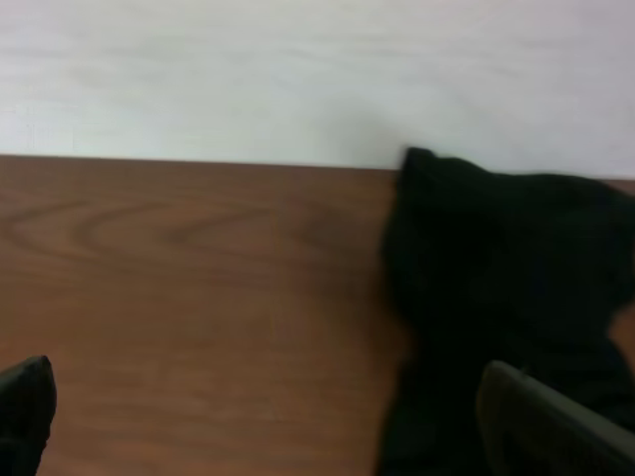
[request] fingers to the black garment at column 509, row 246 how far
A: 34.3 centimeters
B: 54.3 centimeters
C: 86.0 centimeters
D: 21.7 centimeters
[reply] A
